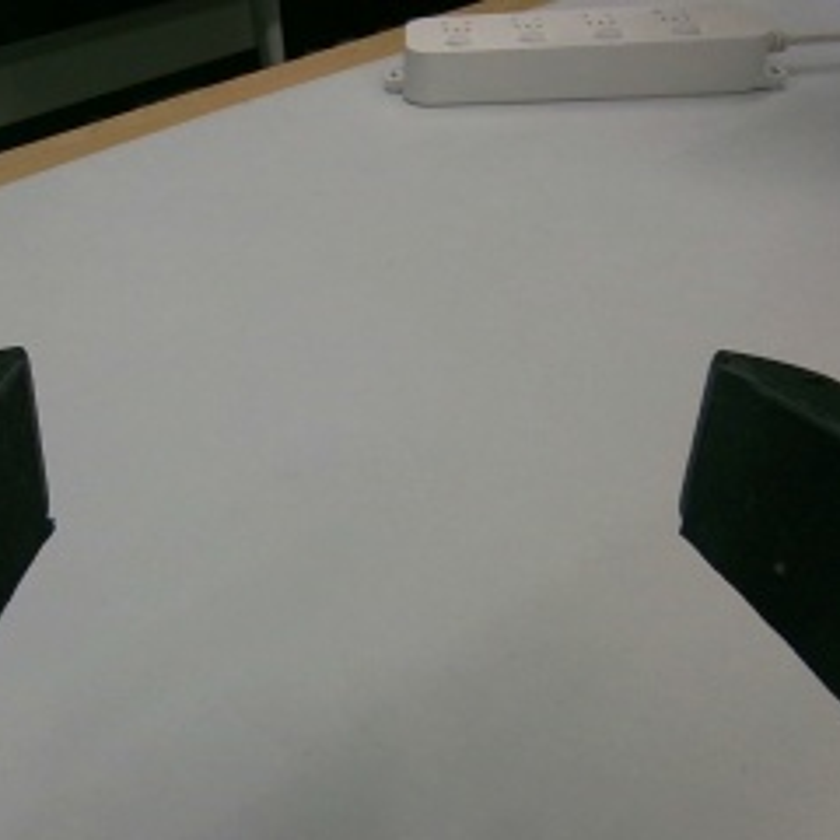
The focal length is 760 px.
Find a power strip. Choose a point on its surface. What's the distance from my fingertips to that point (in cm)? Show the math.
Where the fingertips would meet: pixel (379, 433), depth ≈ 11.2 cm
Power strip: pixel (624, 50), depth ≈ 42.5 cm
Ahead = object depth − fingertip depth = 42.5 − 11.2 = 31.3 cm
Right of the fingertips ≈ 16.6 cm
Down from the fingertips ≈ -21.0 cm
Total distance = √(ahead² + right² + down²) = √(31.3² + 16.6² + (-21.0)²) = 41.2 cm
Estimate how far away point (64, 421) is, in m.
0.278
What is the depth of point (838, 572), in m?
0.077
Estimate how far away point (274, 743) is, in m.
0.183
